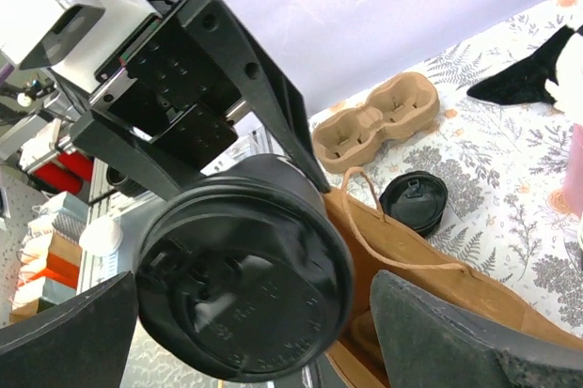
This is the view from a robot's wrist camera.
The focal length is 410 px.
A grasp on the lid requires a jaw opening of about 8.2 centimetres.
